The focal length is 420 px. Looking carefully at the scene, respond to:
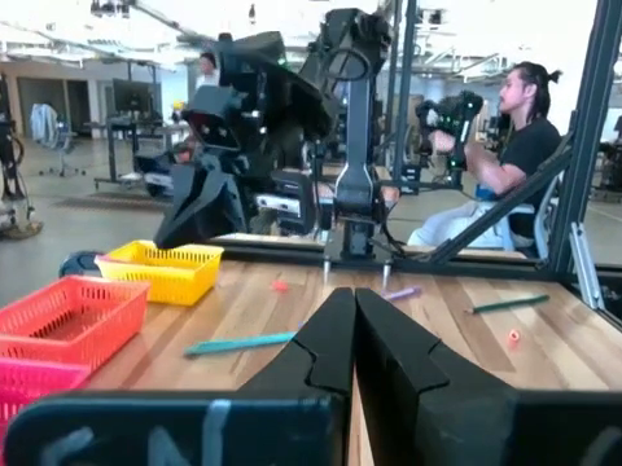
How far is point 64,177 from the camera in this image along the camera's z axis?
5246 mm

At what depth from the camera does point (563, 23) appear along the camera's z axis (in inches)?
132.53

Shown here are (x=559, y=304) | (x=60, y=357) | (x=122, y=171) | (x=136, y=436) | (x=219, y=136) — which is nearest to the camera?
(x=136, y=436)

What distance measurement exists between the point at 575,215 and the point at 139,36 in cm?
450.7

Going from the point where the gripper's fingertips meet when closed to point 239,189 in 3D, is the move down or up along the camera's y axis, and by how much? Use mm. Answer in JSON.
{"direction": "up", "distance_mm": 56}

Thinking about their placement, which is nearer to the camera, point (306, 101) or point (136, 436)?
point (136, 436)

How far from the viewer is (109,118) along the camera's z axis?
14.764ft

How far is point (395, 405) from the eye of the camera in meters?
0.07

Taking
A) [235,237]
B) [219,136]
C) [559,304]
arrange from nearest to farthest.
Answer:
1. [219,136]
2. [559,304]
3. [235,237]

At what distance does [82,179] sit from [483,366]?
5.51 m

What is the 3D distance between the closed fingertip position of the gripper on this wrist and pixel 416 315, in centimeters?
50.1

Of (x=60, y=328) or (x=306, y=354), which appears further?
(x=60, y=328)

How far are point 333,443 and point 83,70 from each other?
5.37 m

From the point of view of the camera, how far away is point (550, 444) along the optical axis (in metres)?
0.04

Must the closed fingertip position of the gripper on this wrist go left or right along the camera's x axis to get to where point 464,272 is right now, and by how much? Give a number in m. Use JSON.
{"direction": "right", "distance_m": 0.260}

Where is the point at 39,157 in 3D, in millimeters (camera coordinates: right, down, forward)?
(-3141, -877, 4908)

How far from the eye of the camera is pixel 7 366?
346 millimetres

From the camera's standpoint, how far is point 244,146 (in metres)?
0.34

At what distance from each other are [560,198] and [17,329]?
793mm

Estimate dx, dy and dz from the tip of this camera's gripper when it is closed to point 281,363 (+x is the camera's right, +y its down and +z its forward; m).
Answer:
(-0.017, 0.001, -0.043)

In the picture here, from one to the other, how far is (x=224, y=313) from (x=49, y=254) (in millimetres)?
3223

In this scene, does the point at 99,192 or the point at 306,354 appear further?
the point at 99,192

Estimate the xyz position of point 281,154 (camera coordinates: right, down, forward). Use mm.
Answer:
(-25, -69, 370)

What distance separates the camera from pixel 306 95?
0.37 meters

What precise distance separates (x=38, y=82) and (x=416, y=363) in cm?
566.6

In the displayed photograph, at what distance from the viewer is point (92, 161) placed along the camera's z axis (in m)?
4.97

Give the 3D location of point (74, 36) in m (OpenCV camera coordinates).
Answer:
(-2.331, -1.936, 4.178)
